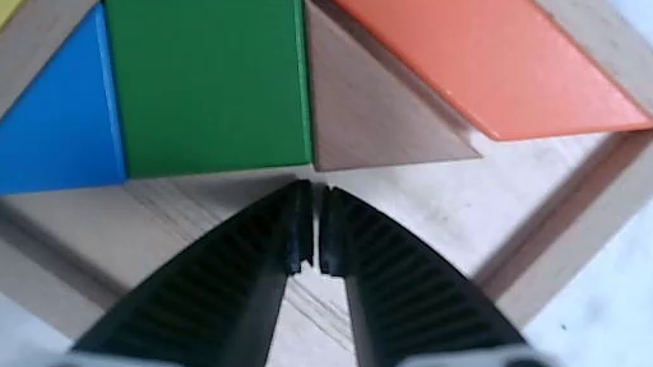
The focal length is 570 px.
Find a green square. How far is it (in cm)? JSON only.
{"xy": [207, 59], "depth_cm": 10.9}
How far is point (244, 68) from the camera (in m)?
0.11
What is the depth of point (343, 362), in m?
0.13
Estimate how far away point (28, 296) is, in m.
0.12
